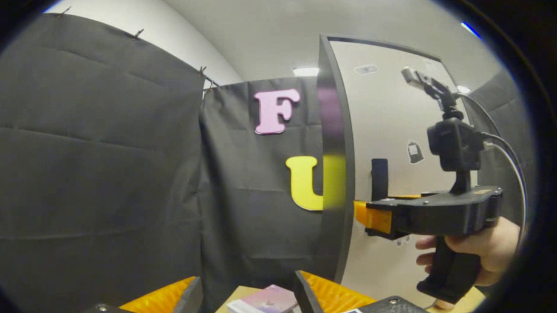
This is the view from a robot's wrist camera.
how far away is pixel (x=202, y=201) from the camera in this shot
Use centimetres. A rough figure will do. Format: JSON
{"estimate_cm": 100}

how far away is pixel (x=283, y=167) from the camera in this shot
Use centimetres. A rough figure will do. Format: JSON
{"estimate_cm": 108}

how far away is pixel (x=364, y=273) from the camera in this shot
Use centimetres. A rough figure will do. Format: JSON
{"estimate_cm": 30}

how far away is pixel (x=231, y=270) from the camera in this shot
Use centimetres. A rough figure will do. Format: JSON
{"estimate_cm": 91}

